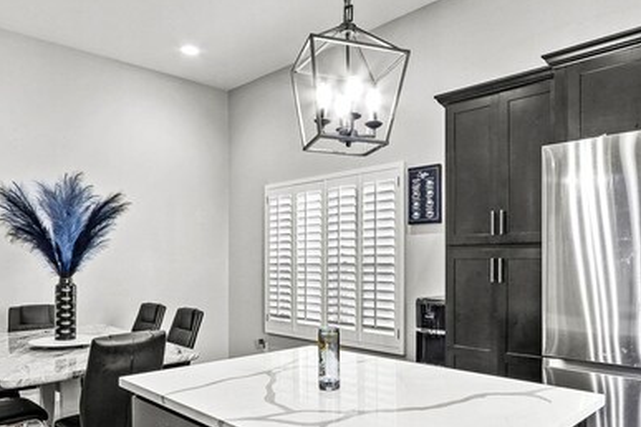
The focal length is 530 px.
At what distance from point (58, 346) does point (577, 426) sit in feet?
10.7

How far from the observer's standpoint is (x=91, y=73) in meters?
5.69

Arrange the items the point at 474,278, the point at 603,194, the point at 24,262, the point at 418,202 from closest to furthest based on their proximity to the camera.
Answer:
the point at 603,194
the point at 474,278
the point at 418,202
the point at 24,262

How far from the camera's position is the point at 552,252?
2.54 meters

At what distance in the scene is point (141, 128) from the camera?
19.7ft

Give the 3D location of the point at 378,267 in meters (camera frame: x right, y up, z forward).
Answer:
(0.51, -0.47, 4.52)

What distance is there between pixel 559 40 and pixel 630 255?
6.10 ft

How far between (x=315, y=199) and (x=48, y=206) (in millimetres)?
2317

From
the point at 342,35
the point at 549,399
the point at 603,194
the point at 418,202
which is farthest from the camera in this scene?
the point at 418,202

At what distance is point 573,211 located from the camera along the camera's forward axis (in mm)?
2459

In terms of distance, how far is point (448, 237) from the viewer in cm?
330

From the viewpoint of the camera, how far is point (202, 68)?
238 inches

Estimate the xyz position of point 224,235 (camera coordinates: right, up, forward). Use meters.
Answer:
(-1.16, -0.29, 6.64)

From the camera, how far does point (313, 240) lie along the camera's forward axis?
17.4 ft

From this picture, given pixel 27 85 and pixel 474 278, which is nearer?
pixel 474 278

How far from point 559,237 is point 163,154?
15.5ft

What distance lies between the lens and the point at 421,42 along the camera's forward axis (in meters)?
4.45

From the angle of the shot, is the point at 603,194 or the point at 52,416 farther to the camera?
the point at 52,416

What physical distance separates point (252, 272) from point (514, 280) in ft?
12.7

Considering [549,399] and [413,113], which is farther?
[413,113]

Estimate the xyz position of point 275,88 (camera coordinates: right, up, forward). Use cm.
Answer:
(-47, 136, 603)

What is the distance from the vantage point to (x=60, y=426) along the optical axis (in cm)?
304

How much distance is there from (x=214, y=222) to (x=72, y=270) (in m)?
2.71
